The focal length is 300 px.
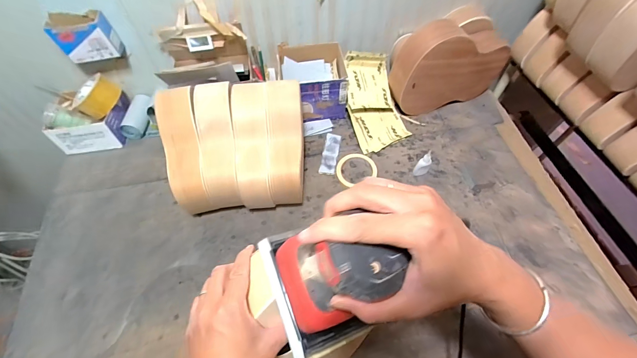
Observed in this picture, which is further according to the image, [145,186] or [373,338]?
[145,186]

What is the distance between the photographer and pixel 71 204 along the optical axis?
0.723 m

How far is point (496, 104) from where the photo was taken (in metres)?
0.875

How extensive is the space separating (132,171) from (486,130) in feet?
3.152

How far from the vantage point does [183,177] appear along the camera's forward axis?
1.947 ft

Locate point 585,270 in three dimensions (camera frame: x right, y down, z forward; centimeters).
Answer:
(56.0, 19.2, 63.3)

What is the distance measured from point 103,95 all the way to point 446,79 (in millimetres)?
876

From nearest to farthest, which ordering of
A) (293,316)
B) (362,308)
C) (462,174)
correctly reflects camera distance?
(362,308) < (293,316) < (462,174)

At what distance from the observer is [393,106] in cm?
84.6

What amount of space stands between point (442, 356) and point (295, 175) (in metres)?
0.437

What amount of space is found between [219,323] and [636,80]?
79.1 cm

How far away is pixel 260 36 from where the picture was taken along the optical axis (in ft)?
2.536

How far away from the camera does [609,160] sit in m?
0.660

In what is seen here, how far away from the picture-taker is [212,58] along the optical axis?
2.651 feet

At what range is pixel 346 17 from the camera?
0.776m

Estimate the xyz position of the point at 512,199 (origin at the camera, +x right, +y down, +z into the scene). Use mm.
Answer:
(460, 48, 718)

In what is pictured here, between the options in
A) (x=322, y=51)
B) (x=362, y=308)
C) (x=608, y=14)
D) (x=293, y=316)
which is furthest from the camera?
(x=322, y=51)

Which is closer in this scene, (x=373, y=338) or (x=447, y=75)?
(x=373, y=338)

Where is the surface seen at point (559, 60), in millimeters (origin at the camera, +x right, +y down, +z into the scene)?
(570, -280, 716)

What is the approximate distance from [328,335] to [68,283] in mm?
636

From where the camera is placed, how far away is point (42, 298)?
24.26 inches

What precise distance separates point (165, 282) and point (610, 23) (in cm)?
98.7

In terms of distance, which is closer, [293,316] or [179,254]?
[293,316]
